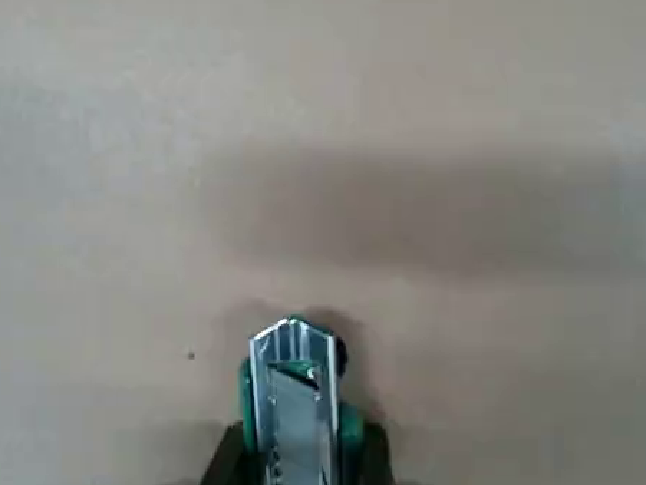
The 3D distance between pixel 503,233 and pixel 88,385 comes to 5 in.
Taking depth into account, pixel 61,421 and pixel 227,128 are 4 in apart.
Pixel 88,385 is at a depth of 6 in.
From the viewpoint of this photo, pixel 161,184 is 6 in away.
From where the picture was taken, pixel 61,421 is about 6 in away.
Pixel 503,233 is at a depth of 6 in.
From the viewpoint of this photo, pixel 227,128 is 6 in away.
